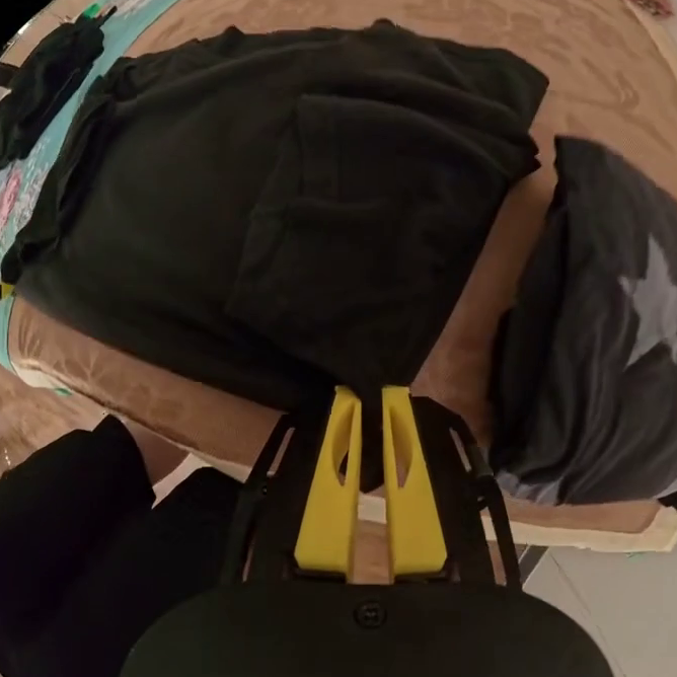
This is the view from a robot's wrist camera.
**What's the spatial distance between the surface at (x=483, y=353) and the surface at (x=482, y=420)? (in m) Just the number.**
0.038

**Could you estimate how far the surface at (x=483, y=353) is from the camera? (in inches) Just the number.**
5.6

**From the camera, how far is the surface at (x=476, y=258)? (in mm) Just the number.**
142

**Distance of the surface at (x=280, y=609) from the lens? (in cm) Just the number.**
3.7

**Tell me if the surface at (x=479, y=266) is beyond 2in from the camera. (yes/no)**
yes

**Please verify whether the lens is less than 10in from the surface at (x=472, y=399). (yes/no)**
yes

